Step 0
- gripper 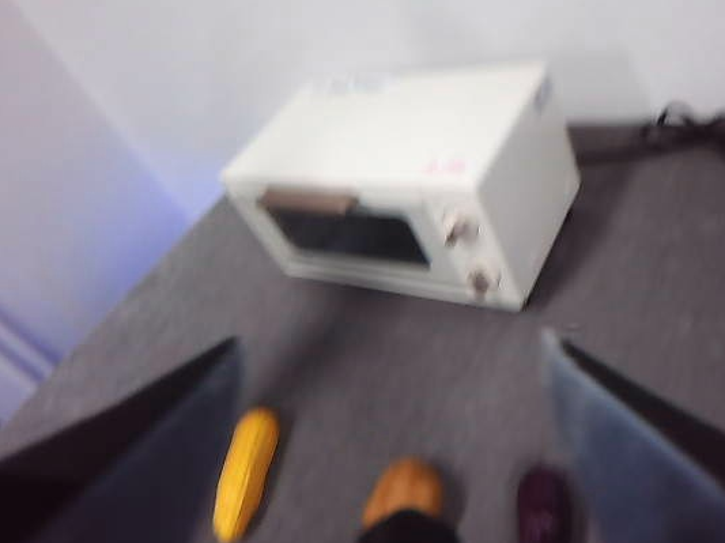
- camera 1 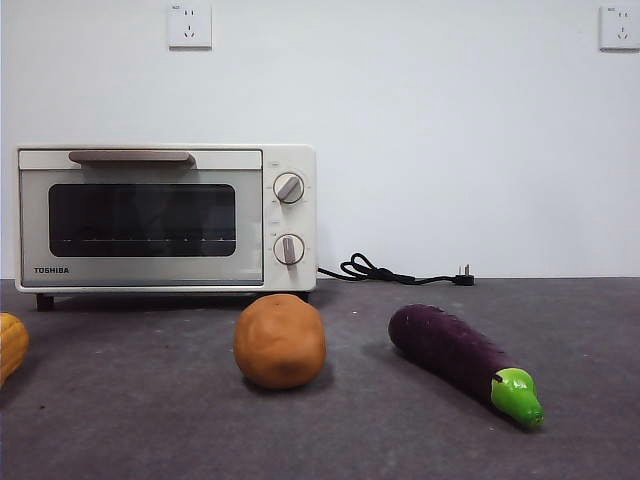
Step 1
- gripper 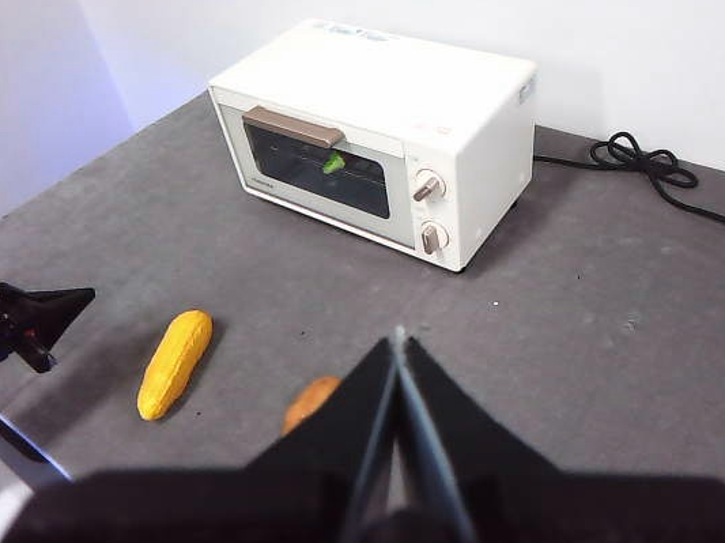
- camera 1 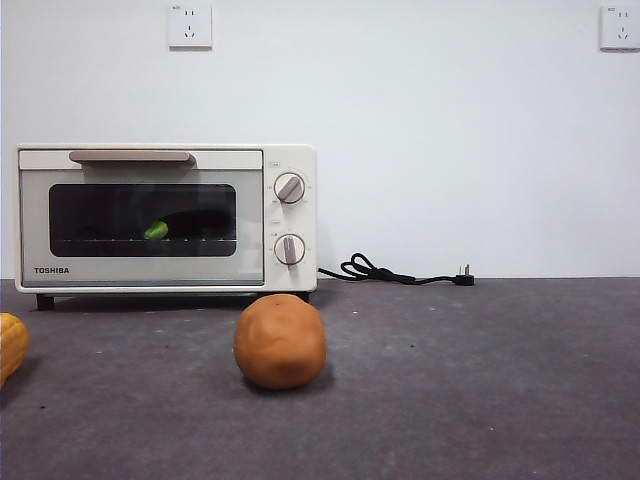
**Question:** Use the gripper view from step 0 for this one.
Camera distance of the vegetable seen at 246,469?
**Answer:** 62.1 cm

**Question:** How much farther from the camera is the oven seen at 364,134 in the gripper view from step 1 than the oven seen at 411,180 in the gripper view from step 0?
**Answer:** 8.9 cm

